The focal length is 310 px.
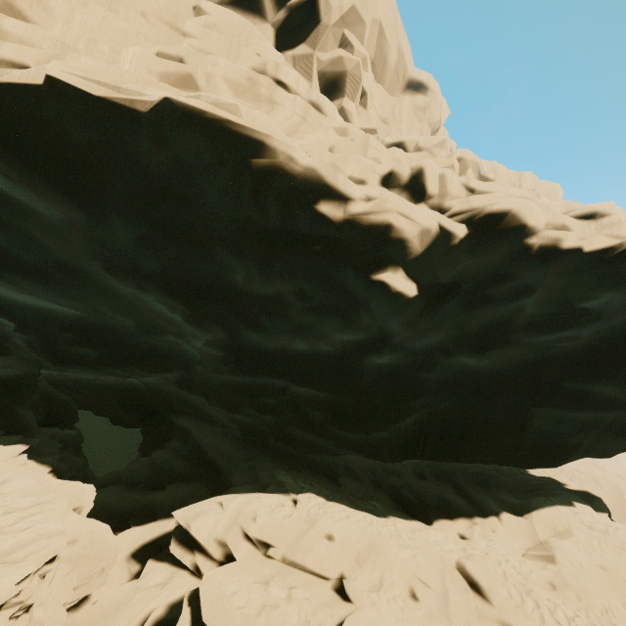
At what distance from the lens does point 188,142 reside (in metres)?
5.43

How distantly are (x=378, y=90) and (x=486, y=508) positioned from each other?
959 inches

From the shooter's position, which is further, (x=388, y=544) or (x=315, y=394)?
(x=315, y=394)

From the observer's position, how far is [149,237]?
6.66m

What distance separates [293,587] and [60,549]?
4165 mm

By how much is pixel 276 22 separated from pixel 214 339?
17.4 m

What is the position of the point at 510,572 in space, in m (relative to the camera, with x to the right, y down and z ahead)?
(4.55, 5.99, 7.22)

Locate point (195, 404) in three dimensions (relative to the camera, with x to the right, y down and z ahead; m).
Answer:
(-5.50, 4.27, 14.60)

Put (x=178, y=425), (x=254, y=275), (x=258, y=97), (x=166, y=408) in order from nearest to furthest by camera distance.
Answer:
(x=254, y=275), (x=258, y=97), (x=178, y=425), (x=166, y=408)

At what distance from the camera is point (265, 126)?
5641mm

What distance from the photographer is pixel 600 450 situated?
1253 centimetres

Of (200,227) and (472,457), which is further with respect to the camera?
(472,457)

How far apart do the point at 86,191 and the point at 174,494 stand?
871cm

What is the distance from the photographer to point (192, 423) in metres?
13.4

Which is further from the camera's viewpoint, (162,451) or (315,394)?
(162,451)

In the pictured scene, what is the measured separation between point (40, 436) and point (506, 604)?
12449 millimetres

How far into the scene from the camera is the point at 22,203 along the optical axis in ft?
20.8

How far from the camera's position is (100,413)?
53.0 feet

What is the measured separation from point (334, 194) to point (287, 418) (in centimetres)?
836

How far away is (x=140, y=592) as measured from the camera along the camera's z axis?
20.5 feet

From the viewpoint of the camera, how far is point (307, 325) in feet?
26.7

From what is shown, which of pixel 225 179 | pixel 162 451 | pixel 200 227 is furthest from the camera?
pixel 162 451

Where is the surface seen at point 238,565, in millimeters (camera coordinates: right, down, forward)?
(-1471, 4970, 6152)
